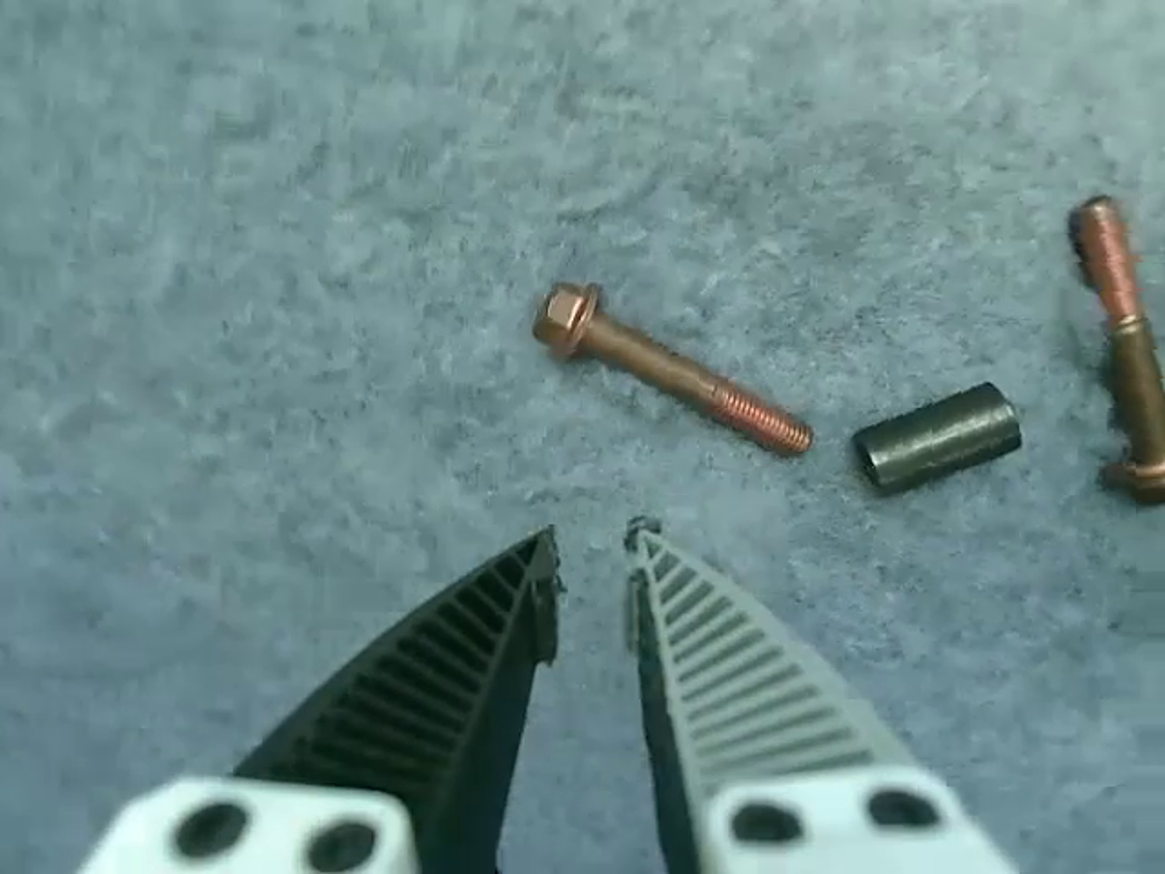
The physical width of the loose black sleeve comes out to 0.7 inches.
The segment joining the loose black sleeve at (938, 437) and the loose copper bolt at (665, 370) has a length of 2.7 inches.
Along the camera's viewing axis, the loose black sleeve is 7.9 inches out.
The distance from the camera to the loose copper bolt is 7.9 inches.
